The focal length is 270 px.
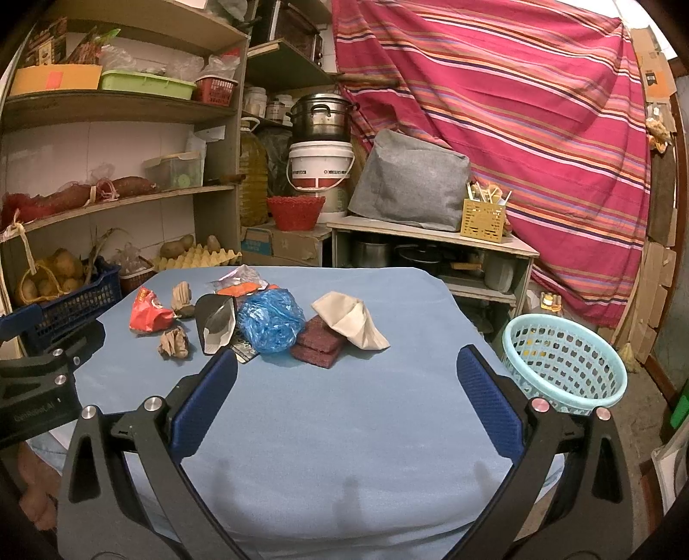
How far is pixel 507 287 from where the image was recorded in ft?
2.804

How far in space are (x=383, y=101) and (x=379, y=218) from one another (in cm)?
59.7

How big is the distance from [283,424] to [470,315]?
1.076m

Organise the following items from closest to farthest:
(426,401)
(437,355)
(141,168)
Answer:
1. (426,401)
2. (437,355)
3. (141,168)

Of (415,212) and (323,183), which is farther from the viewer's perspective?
(323,183)

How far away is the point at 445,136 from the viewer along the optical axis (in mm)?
1053

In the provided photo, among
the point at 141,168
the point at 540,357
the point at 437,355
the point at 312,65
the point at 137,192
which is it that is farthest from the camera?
the point at 312,65

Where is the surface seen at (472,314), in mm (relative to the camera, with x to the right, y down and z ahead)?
(586, 180, 1104)

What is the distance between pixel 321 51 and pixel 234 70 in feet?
2.290

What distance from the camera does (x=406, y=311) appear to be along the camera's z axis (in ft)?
1.510

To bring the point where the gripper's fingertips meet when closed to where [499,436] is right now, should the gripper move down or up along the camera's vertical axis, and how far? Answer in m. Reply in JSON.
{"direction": "down", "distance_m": 0.017}

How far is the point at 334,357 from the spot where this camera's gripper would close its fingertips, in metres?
0.211

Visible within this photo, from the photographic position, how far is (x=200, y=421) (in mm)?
71

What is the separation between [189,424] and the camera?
6.4 cm

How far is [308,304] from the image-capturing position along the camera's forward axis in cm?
48.2

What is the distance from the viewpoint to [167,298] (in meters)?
0.475

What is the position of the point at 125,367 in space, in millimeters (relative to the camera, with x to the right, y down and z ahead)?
(-307, 131, 263)

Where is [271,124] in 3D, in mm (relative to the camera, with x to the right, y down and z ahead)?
(-356, -734, 1122)

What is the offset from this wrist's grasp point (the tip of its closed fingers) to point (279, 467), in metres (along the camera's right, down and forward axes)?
(-0.057, 0.130, 0.052)

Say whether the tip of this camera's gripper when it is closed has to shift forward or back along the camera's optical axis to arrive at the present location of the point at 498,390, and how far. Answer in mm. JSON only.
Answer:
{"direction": "back", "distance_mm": 57}

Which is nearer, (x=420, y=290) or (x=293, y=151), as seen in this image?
(x=420, y=290)

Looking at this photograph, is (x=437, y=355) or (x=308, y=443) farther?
(x=437, y=355)

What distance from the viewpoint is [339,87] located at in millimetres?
1167

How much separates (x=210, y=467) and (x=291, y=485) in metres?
0.075

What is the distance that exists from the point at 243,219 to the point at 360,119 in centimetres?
76.2

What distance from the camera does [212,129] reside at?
847mm

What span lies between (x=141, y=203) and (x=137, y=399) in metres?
0.836
